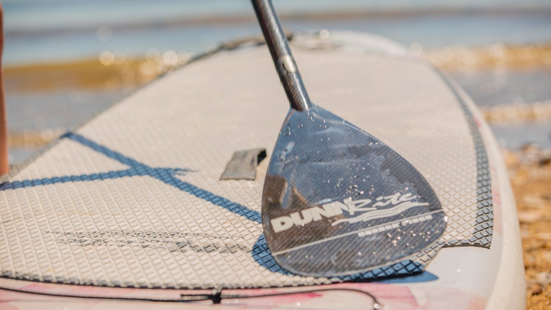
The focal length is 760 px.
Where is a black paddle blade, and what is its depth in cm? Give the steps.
Pixel: (343, 200)
Endpoints: (270, 163), (430, 243)
Size in the image = sqrt((430 - 270)**2 + (243 - 163)**2) = 179 px
Physical size ~ 21.0 cm
Distance from the camera = focal length * physical size / size in the image = 760 * 21.0 / 179 = 89.2 cm
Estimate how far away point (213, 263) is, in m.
0.890
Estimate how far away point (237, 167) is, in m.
1.113
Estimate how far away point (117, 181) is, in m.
1.100
